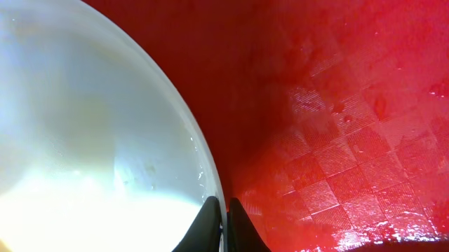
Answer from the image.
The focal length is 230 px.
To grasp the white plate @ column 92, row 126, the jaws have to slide left.
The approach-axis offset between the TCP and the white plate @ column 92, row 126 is 2.2 centimetres.
